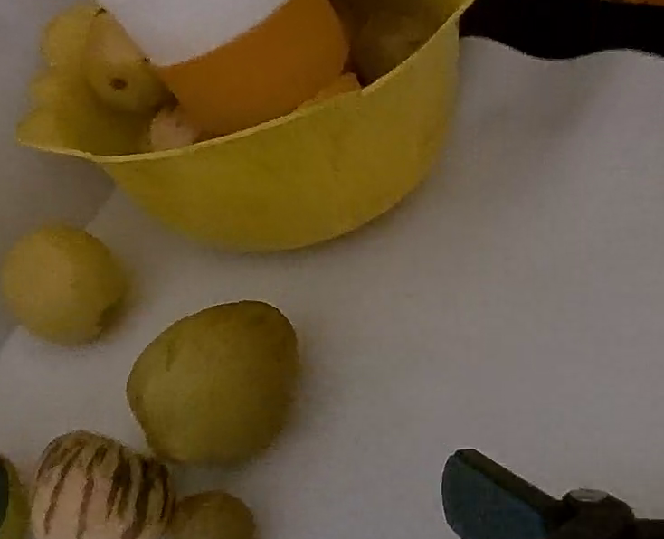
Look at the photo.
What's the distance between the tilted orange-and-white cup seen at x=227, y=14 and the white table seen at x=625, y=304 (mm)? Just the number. 185
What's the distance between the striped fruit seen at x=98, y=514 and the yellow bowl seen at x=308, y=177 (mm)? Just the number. 140
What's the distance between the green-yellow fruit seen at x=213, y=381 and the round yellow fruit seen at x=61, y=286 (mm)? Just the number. 103
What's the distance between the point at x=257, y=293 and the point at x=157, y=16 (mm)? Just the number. 126
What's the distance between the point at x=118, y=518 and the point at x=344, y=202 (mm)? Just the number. 147
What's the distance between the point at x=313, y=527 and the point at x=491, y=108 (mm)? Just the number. 223
